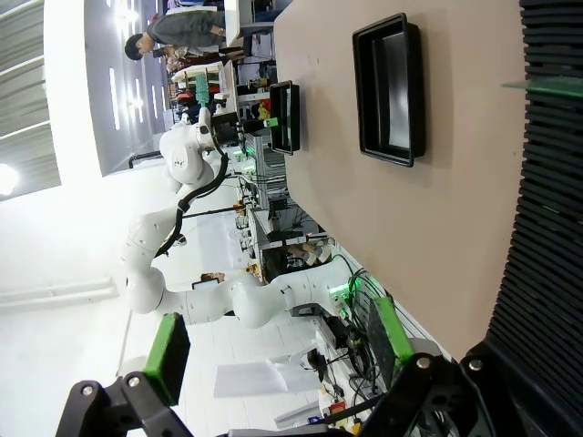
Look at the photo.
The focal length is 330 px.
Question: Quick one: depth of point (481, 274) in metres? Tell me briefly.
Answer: The range from the camera to point (481, 274) is 0.33 meters.

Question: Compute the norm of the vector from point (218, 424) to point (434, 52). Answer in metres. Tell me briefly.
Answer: distance from point (218, 424) to point (434, 52) is roughly 2.87 meters

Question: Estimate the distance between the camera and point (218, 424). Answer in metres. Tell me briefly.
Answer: The camera sees point (218, 424) at a depth of 2.36 meters.

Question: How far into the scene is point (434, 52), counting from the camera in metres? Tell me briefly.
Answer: The image puts point (434, 52) at a depth of 0.32 meters.

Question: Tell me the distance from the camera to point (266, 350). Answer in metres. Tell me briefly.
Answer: Point (266, 350) is at a depth of 3.25 meters.

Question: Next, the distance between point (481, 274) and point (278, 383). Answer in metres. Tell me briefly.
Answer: The distance from point (481, 274) to point (278, 383) is 0.97 meters.

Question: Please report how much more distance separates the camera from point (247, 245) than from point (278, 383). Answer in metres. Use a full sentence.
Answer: Point (247, 245) is farther from the camera than point (278, 383) by 1.64 meters.

